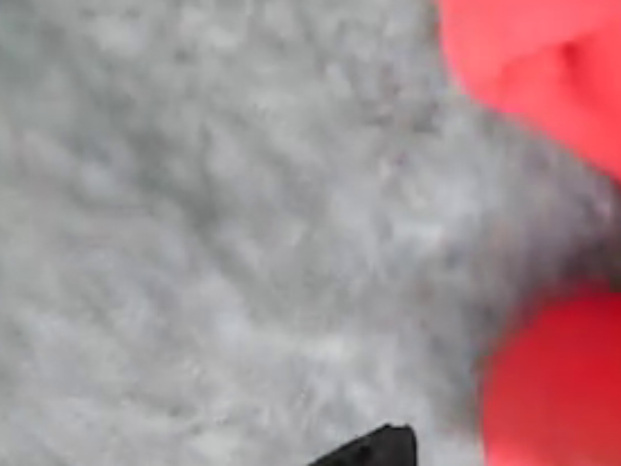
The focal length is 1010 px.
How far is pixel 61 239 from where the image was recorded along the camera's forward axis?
0.412ft

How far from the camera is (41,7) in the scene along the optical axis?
0.11 m

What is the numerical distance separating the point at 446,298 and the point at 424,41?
0.104 ft

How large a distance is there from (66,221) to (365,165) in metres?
0.04

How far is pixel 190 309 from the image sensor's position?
0.13m

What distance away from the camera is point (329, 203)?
0.378 feet

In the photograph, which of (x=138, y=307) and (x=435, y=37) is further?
(x=138, y=307)

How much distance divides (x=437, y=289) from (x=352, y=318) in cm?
1.2

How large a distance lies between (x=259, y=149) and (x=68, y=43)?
22 millimetres

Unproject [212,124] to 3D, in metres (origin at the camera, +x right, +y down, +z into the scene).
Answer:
(-0.010, -0.011, 0.113)

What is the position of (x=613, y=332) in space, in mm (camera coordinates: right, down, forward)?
(31, 10, 103)

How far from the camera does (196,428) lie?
0.456 ft

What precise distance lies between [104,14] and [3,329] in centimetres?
4.7

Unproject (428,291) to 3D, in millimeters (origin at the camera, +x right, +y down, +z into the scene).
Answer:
(14, 7, 119)

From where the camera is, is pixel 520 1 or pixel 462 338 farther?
pixel 462 338

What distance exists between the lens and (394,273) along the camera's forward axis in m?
0.12

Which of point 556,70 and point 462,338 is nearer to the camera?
point 556,70

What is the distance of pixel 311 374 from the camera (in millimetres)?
130

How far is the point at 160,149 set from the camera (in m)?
0.12

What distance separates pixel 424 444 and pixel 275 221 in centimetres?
3.8

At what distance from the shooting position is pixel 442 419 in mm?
130
